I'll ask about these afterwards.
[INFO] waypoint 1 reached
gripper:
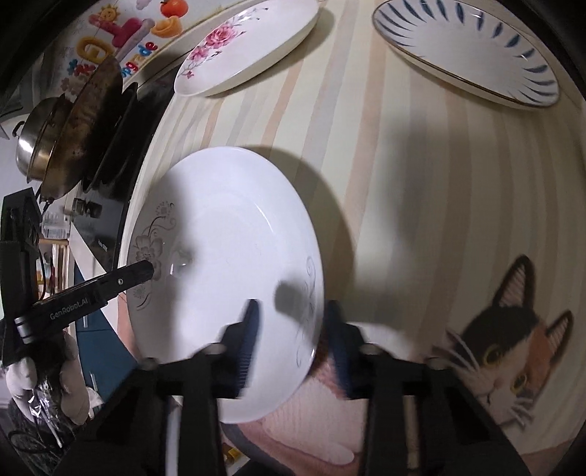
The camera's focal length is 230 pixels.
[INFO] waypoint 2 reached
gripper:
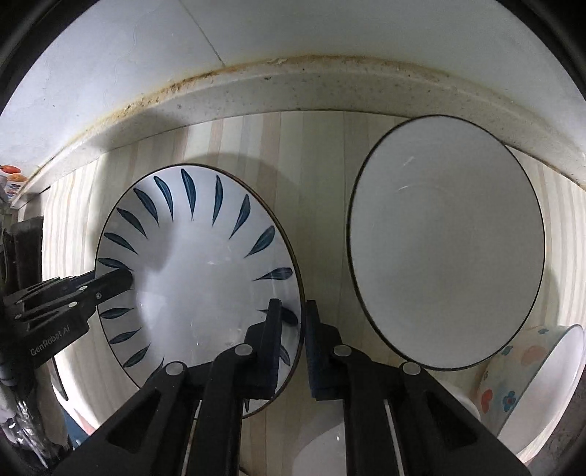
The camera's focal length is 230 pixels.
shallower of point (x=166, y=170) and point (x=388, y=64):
point (x=388, y=64)
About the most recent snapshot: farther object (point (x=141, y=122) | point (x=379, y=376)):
point (x=141, y=122)
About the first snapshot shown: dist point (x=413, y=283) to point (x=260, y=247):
10.2 centimeters
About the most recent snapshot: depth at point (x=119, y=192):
17.5 centimeters
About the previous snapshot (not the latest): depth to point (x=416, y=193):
11.7 centimeters
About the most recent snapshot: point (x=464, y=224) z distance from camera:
11.8 centimeters
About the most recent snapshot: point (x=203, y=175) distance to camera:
13.7 centimeters
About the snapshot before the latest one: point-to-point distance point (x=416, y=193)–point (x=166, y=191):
20.5 centimeters
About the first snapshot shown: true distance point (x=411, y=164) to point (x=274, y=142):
10.2 centimeters
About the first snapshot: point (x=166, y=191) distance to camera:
18.6 centimeters
